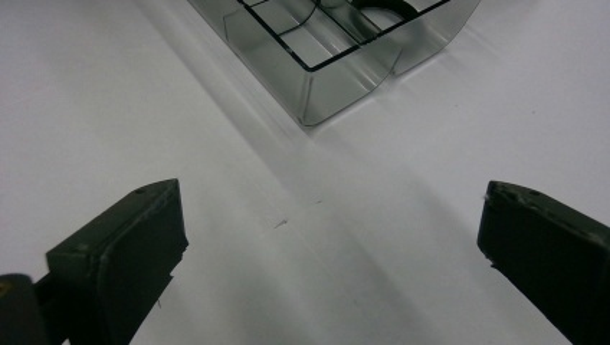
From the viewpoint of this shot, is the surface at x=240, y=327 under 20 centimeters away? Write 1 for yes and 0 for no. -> 1
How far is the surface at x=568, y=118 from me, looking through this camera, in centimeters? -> roughly 17.6 centimeters
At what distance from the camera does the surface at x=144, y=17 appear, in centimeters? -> roughly 17.6 centimeters
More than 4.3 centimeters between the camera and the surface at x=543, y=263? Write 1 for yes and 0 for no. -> 1
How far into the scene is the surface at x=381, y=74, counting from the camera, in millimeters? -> roughly 157 millimeters
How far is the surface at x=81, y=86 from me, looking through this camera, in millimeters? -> roughly 152 millimeters
